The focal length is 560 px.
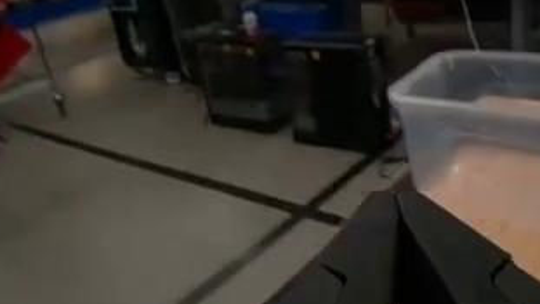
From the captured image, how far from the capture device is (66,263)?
2.308m

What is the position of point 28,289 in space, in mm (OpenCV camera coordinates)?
(-873, 498, 2198)

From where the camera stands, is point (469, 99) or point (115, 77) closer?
point (469, 99)

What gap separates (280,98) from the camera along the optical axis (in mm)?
3078

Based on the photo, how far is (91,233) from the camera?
8.155 ft

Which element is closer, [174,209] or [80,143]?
[174,209]

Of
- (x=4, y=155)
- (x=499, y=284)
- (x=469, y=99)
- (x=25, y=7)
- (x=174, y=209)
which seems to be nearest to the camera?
(x=499, y=284)

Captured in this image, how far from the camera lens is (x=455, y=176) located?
621 mm

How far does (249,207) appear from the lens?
2.443 meters

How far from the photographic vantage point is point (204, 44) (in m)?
3.141

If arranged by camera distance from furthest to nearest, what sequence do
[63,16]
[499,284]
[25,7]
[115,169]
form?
[63,16], [25,7], [115,169], [499,284]

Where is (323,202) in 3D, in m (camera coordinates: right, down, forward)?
(0.230, 0.209, 2.361)

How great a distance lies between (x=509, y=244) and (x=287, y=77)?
2.436 m

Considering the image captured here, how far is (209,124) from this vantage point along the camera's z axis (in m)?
3.394

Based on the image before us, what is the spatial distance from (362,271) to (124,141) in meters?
3.382

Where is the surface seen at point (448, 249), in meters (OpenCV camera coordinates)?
(0.025, 0.014, 0.077)

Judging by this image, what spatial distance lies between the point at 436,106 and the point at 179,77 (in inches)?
149.13

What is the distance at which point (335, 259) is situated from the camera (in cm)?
7.6

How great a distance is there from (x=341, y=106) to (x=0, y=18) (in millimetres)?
2265

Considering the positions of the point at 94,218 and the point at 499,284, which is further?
the point at 94,218

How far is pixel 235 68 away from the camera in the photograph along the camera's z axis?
10.146 ft

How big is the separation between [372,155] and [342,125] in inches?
8.47

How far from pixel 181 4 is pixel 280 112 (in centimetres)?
127.9
